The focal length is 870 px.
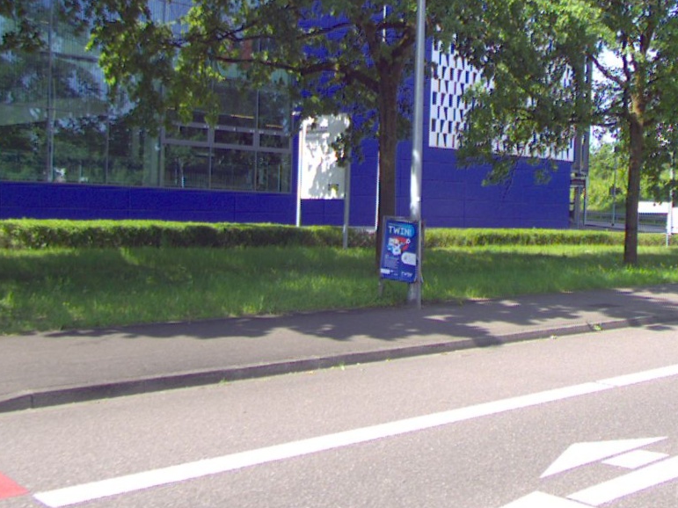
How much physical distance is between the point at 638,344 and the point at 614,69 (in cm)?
1710

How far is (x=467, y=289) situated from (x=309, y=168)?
43.5 ft

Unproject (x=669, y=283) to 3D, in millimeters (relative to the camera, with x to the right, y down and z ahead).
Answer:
(6686, 568, 18053)

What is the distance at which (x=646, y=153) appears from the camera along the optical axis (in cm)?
2909

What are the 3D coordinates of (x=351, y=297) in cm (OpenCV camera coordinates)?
(17, 61, 1282)

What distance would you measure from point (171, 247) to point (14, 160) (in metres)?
32.9

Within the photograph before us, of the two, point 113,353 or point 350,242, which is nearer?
point 113,353

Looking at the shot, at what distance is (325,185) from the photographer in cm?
2662

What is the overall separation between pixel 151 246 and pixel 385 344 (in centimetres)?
1345

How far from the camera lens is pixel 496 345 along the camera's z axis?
1045cm

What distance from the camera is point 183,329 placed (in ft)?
32.8

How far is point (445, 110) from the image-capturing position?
2020 inches

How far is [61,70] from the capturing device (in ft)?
174

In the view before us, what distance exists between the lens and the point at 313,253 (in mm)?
23112

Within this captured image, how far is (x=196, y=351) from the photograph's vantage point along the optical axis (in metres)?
8.73

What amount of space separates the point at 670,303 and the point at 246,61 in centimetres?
1073

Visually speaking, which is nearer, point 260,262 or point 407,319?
point 407,319

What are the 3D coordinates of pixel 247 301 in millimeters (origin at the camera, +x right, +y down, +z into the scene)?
(-1267, 619, 11994)

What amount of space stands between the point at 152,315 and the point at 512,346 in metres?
4.32

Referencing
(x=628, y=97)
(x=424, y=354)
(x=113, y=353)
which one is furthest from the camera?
(x=628, y=97)

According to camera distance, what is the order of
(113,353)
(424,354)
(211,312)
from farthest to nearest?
(211,312) → (424,354) → (113,353)

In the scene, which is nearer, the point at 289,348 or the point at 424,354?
the point at 289,348

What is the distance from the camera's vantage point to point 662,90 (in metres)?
25.2
